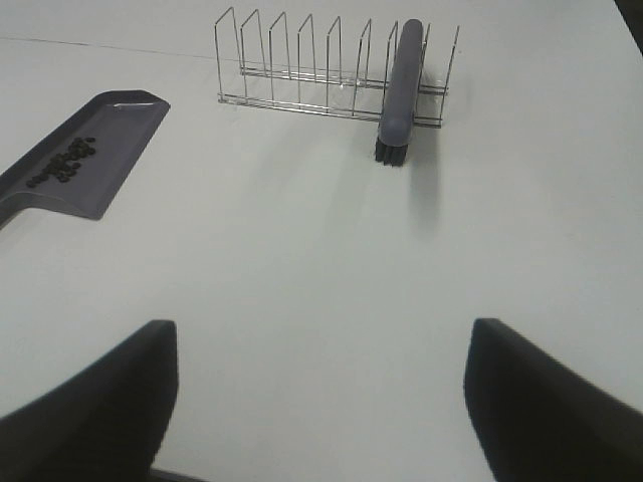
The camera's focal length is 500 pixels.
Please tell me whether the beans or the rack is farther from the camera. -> The rack is further.
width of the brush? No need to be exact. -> Approximately 3 cm.
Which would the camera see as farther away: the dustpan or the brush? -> That's the dustpan.
